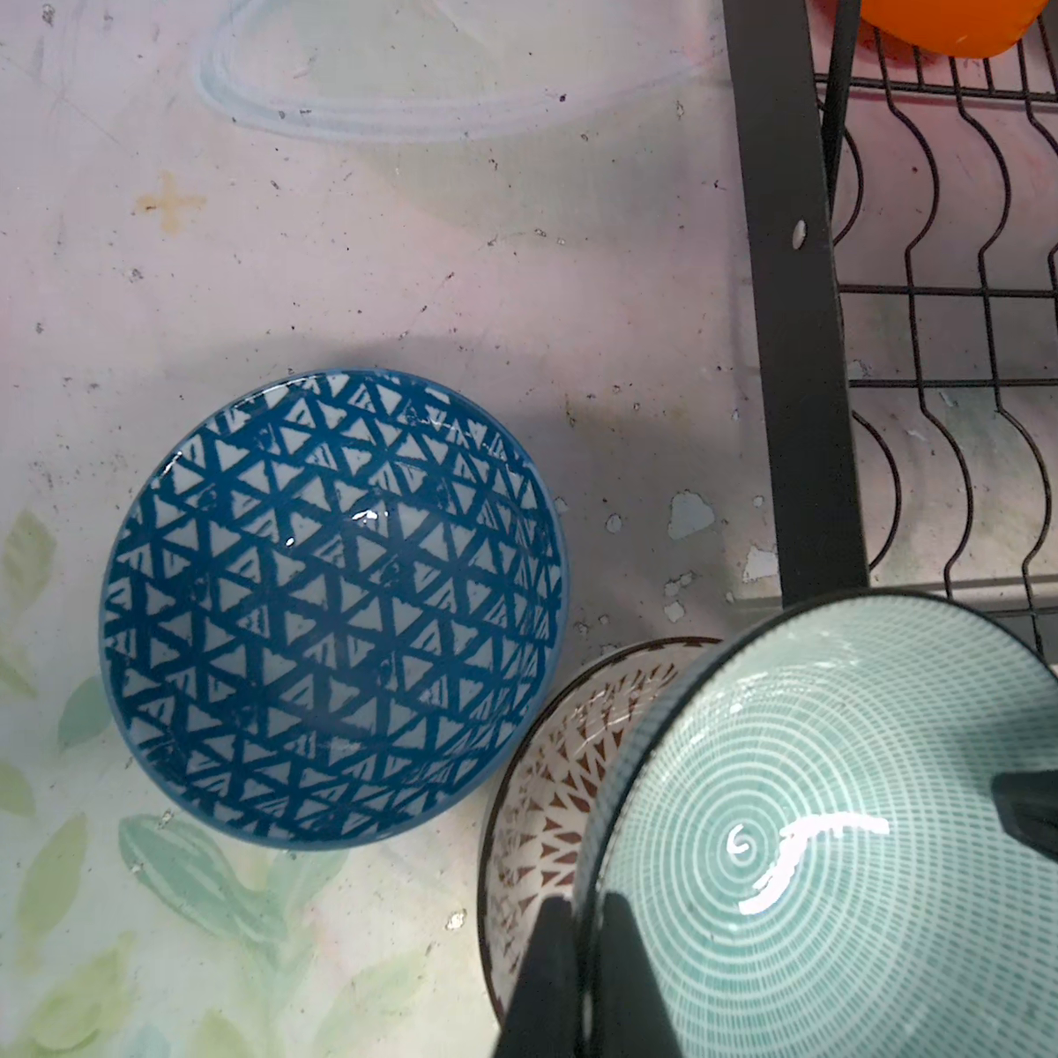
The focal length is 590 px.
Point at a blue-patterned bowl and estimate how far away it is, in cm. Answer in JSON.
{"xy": [335, 578], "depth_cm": 19.7}
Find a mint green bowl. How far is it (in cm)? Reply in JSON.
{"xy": [846, 916], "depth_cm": 13.5}
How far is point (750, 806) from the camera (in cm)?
13.1
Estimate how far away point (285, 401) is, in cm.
16.5
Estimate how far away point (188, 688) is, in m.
0.161
